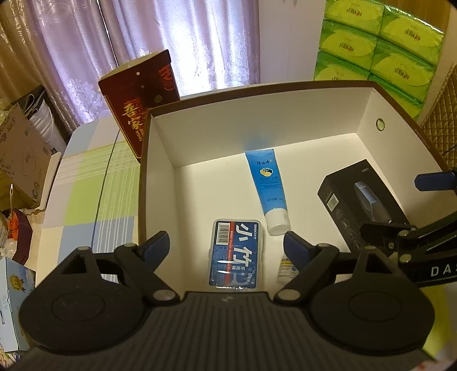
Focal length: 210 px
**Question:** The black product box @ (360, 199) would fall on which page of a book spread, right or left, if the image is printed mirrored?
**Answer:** left

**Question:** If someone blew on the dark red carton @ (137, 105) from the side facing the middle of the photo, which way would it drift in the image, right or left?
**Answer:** left

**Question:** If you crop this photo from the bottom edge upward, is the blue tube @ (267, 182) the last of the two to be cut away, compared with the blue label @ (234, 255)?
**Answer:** yes

